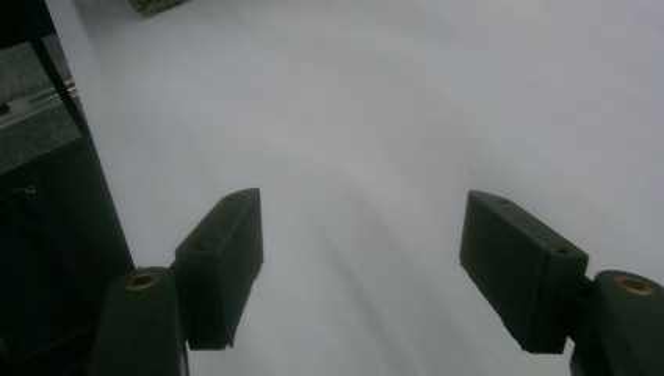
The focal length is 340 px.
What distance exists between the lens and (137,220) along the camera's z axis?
20.2 centimetres

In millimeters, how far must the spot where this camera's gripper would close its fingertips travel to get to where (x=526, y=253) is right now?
51

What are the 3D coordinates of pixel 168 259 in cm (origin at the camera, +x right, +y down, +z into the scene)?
(-9.1, 4.0, 19.0)

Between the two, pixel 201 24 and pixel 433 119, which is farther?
pixel 201 24

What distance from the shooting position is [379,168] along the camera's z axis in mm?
211

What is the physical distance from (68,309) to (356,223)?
0.202 metres

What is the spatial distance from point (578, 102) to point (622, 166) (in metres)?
0.051

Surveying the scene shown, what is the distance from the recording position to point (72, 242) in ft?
0.822

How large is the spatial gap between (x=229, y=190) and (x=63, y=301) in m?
0.141

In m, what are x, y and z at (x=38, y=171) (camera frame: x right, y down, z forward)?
(-0.274, -0.015, 0.316)

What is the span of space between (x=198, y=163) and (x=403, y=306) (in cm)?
15.1

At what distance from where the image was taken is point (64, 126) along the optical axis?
1076 millimetres

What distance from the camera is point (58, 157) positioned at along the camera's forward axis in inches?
13.24

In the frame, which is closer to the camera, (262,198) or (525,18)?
(262,198)

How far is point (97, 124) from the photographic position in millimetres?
237

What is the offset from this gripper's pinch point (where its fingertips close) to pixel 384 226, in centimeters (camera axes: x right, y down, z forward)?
(2.1, 1.5, 8.1)

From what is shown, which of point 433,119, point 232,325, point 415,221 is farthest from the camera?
point 433,119

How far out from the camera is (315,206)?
0.201 m

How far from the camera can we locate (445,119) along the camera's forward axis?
0.226 metres

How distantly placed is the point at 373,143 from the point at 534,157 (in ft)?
0.326

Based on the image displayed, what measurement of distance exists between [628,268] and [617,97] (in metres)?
0.120

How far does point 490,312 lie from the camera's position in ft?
0.554

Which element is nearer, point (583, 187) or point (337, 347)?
point (337, 347)

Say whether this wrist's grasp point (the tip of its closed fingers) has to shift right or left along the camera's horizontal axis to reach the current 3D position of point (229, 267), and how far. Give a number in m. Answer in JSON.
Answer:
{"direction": "left", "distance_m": 0.031}

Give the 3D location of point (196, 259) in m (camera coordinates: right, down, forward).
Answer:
(-0.027, 0.014, 0.067)

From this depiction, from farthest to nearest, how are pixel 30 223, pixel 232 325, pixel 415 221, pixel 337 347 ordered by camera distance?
1. pixel 30 223
2. pixel 415 221
3. pixel 337 347
4. pixel 232 325

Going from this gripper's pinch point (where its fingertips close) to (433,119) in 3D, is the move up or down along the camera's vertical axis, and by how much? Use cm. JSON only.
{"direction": "up", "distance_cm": 5.2}
